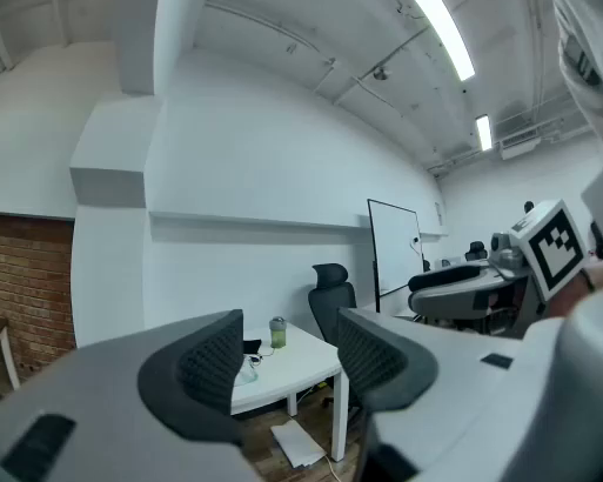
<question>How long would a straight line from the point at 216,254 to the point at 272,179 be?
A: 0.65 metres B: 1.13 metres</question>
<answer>A</answer>
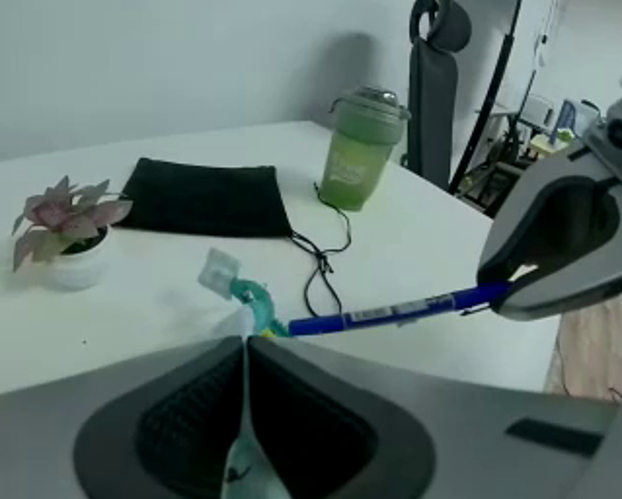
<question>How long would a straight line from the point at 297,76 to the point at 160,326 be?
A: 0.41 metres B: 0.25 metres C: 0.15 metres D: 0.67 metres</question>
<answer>D</answer>
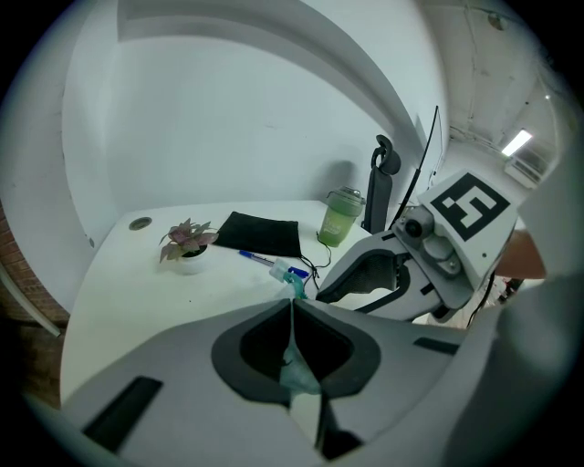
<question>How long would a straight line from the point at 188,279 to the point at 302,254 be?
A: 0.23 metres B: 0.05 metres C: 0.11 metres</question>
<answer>A</answer>
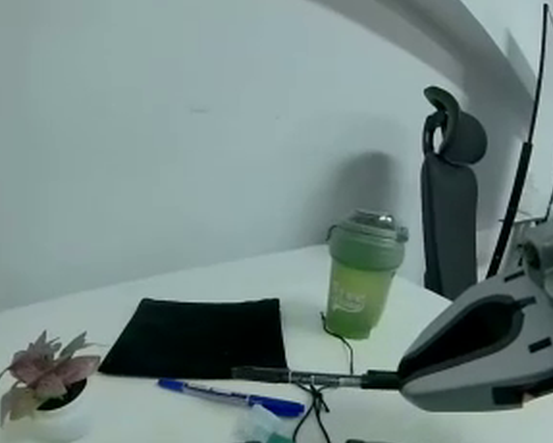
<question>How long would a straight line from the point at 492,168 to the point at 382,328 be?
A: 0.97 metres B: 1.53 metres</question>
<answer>B</answer>
